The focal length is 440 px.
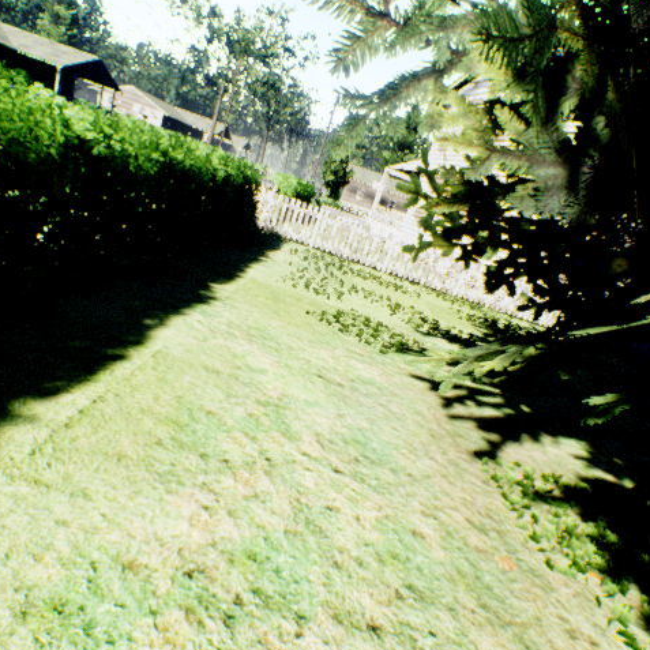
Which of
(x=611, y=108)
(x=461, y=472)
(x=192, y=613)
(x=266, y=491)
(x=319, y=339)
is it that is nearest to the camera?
(x=192, y=613)

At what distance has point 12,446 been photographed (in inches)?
99.3

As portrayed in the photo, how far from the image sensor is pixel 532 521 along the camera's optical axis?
342cm

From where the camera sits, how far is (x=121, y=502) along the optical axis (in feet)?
7.85

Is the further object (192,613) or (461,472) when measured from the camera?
(461,472)

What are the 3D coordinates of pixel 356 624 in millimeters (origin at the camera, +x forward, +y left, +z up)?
(2140, -156, -1494)

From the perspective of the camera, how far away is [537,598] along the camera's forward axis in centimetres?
270

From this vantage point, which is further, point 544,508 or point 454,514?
point 544,508

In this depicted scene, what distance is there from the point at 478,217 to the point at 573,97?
120 centimetres

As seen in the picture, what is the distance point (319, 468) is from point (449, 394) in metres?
2.91

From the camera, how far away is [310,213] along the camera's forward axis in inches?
550

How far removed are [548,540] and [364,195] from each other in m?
66.3

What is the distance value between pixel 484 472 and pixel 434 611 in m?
1.87

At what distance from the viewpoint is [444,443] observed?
429 cm

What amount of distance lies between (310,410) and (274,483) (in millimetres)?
1152

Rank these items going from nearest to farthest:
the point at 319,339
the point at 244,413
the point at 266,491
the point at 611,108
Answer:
the point at 611,108, the point at 266,491, the point at 244,413, the point at 319,339

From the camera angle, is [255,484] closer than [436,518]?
Yes

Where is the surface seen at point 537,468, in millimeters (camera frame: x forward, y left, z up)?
(4441, -2193, -1485)

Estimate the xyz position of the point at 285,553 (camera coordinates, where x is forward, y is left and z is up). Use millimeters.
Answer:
(2410, 219, -1280)

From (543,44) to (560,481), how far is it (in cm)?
394

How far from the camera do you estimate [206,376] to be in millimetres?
4020

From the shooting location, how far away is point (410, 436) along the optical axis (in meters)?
4.20

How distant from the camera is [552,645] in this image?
2.40 meters
